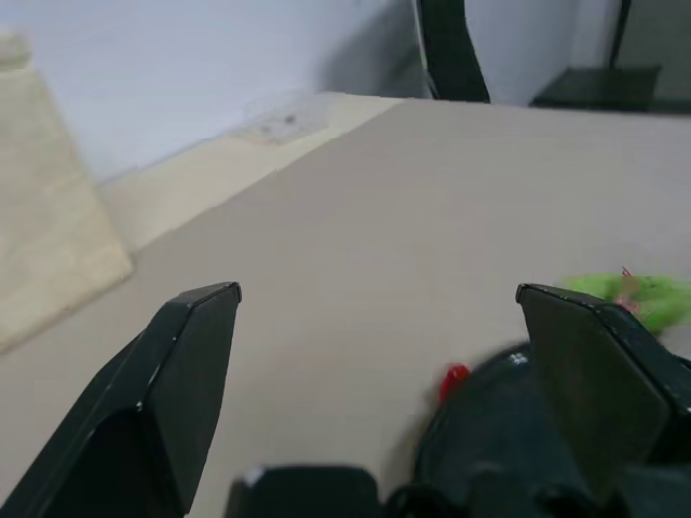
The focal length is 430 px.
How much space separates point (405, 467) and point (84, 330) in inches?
10.54

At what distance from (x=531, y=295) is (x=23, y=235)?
0.388 metres

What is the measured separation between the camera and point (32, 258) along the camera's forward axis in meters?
0.348

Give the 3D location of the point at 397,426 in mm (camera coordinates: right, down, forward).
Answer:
(27, 87, 223)

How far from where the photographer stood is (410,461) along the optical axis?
0.685 ft

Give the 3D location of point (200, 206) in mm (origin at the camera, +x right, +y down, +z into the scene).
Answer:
(-172, -63, 502)

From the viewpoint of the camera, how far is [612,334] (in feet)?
0.231

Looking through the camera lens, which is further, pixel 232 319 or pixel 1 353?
pixel 1 353

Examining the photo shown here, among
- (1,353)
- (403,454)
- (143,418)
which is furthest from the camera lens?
(1,353)

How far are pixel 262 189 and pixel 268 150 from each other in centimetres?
15.2

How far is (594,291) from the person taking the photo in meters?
0.272

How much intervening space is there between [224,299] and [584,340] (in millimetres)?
72

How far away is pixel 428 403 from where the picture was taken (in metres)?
0.233

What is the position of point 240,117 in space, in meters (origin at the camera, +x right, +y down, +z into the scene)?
(-0.194, -0.264, 0.783)

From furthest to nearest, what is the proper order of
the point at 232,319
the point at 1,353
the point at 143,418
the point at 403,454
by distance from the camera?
the point at 1,353 > the point at 403,454 > the point at 232,319 > the point at 143,418

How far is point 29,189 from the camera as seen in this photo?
1.108ft

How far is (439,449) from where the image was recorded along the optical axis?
0.624 feet

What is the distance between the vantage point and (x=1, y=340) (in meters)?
0.332

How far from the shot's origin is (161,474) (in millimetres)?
64

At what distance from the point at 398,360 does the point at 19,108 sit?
341 millimetres

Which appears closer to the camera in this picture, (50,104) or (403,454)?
(403,454)

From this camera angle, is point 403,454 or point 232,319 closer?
point 232,319

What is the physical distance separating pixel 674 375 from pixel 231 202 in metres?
0.482
